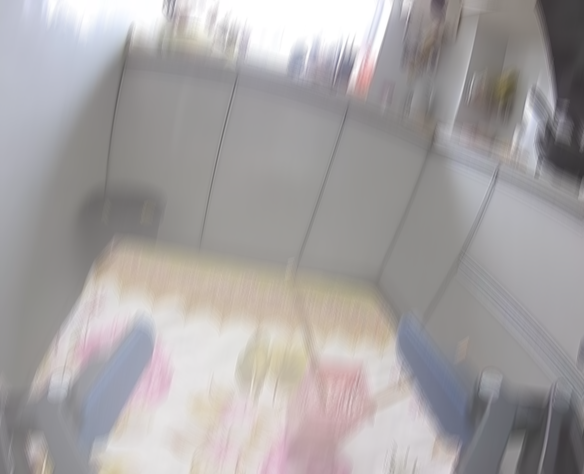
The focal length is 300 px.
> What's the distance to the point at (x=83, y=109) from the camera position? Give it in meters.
0.614m
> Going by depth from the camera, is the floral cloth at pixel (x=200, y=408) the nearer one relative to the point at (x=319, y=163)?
Yes
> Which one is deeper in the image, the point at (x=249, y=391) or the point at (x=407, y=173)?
The point at (x=407, y=173)
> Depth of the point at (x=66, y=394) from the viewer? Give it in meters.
0.054m
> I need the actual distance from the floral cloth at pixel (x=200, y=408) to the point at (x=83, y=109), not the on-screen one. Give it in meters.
0.775m
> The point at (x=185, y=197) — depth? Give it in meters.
1.031m
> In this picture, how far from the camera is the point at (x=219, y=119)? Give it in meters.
0.934m
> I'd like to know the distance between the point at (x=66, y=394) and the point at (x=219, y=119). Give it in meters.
0.999m
